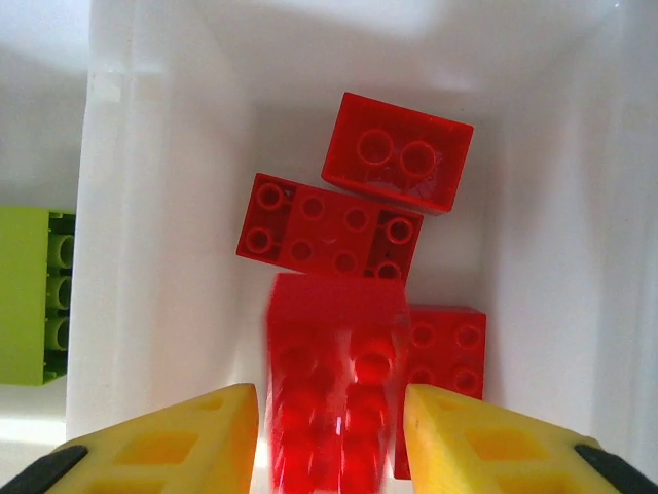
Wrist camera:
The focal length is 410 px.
* **the surface at <419, 377> depth (from camera) (inches):** 5.9
* **the surface at <286, 409> z-depth (inches):** 3.4
* **the blurred red brick near <334, 329> z-depth (inches):** 3.3
* **camera-to-surface at <551, 414> distance (inches):** 4.2
* **the surface at <608, 125> vs the surface at <68, 68> nearer camera:** surface at <608, 125>
* **lens-to-surface at <374, 253> distance (inches):** 5.8
* **the blurred red brick near <334, 329> ↔ the surface at <551, 414> distance (inches):** 2.7
* **the surface at <406, 417> camera range (inches):** 3.6
